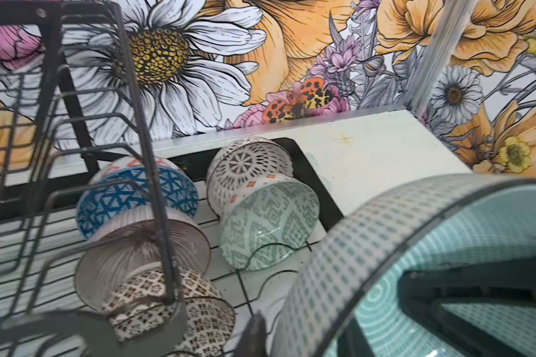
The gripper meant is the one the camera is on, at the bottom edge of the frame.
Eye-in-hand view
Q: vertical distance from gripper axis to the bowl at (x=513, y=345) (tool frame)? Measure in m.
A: Should be 0.027 metres down.
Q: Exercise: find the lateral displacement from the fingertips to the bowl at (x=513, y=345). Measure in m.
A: Maybe 0.080 metres to the right.
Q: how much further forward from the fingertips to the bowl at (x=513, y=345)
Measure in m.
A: 0.014 metres more.
